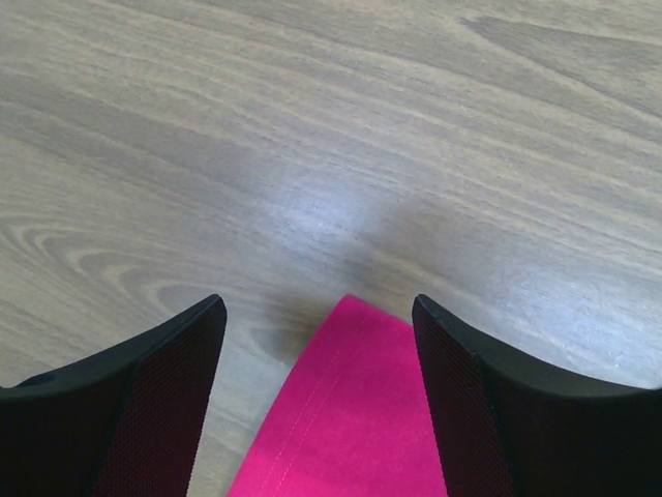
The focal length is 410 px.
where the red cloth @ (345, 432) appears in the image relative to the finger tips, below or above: Below.
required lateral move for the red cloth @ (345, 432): Right.
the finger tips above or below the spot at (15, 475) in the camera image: Above.
